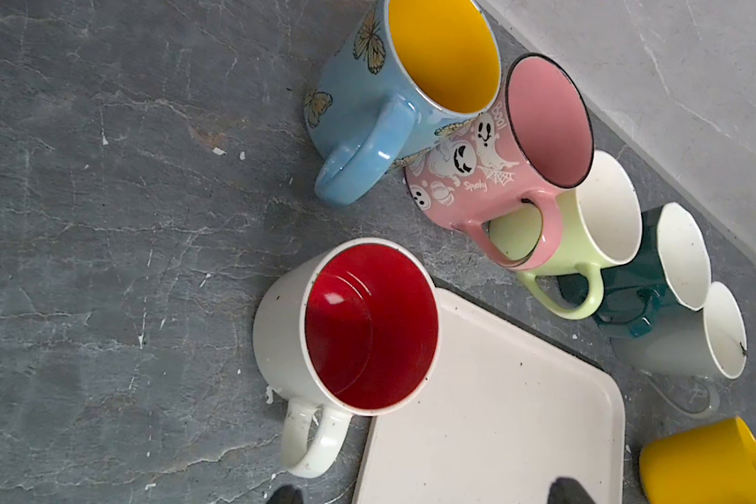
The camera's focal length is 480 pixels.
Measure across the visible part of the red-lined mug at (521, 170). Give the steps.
Real size ~ 12.1 cm
Edges: (460, 230), (585, 108)
Size in pixels = sqrt((585 - 460)**2 + (230 - 108)**2) = 175 px
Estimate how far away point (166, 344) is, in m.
0.258
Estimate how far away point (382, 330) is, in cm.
30.5
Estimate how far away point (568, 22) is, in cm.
52.9
